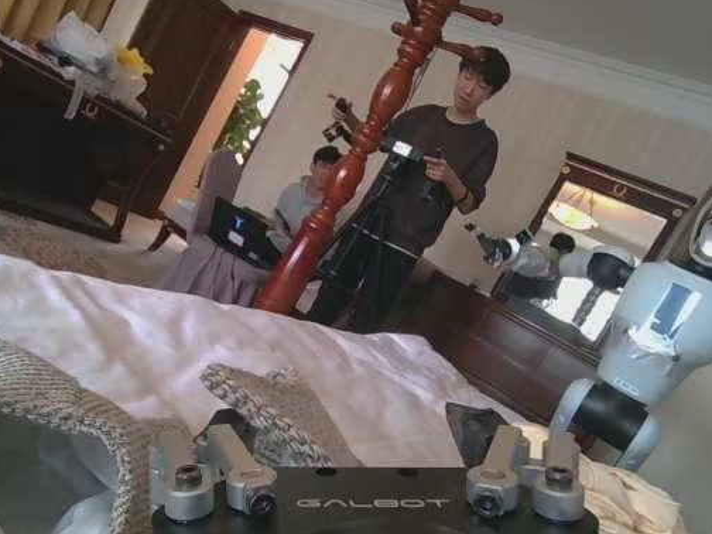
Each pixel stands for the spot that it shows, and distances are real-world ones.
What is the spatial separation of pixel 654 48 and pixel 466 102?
1567 millimetres

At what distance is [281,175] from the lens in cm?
452.9

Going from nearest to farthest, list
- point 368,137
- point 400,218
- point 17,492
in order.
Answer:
point 17,492
point 368,137
point 400,218

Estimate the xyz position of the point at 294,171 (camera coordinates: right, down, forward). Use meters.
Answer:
(-0.498, -0.765, 4.483)

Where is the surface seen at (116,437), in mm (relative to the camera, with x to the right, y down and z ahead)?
(-117, 83, 260)

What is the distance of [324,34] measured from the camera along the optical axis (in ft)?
15.11

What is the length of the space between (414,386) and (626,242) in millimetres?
2604

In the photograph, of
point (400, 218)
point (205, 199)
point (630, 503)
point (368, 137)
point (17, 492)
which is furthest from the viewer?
point (205, 199)

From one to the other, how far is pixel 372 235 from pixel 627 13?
1902mm

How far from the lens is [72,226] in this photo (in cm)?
333.6

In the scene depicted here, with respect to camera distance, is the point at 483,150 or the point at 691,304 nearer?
the point at 691,304

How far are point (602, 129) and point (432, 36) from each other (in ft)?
8.26

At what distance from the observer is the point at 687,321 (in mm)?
1479

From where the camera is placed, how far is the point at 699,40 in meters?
2.88

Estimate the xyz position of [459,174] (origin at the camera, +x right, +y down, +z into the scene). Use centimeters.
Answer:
(41.8, -37.3, 229.0)

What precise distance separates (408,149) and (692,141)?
200.5 cm

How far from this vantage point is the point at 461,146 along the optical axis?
2.30 metres

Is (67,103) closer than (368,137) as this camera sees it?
No

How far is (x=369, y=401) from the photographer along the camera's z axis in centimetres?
83.1

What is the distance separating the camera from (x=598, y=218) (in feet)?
10.89

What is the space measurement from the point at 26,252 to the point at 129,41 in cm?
262.9

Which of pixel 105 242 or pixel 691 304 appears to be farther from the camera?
pixel 105 242

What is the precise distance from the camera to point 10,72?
271.6 centimetres
